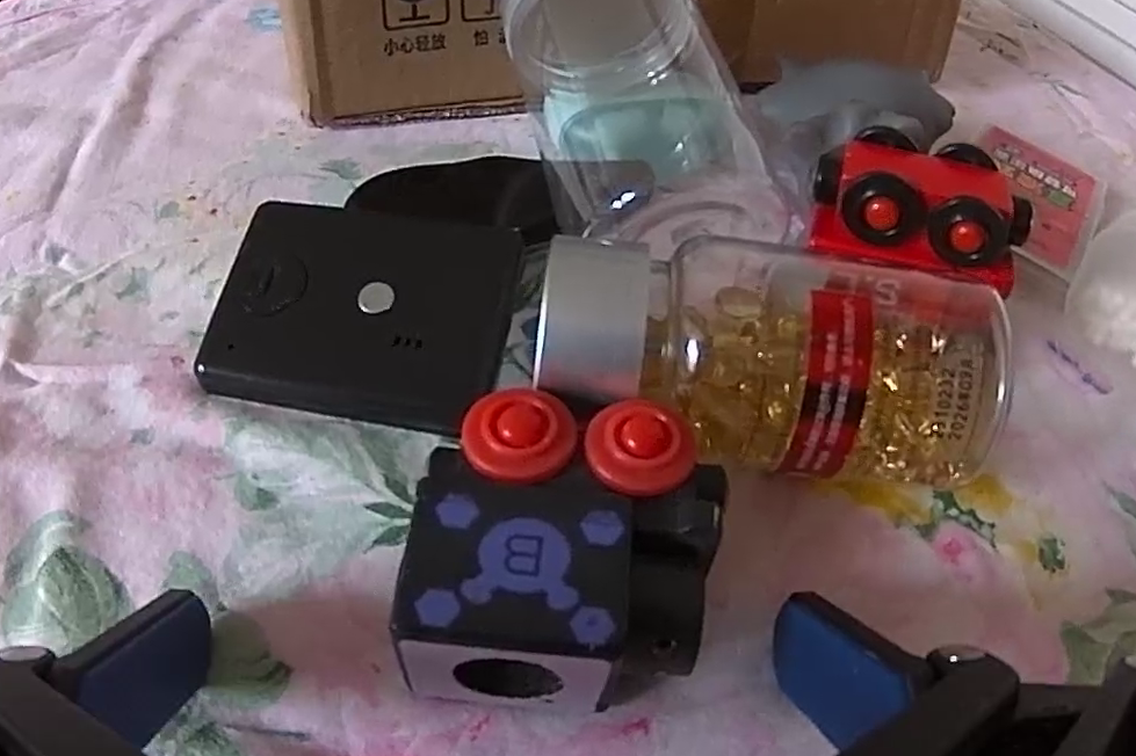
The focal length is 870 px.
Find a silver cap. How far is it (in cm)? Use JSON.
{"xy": [591, 331], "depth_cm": 15.3}
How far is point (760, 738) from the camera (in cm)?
13.7
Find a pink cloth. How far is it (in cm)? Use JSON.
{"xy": [4, 456], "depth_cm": 17.6}
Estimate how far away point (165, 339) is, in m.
0.204
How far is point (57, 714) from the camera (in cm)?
7.7
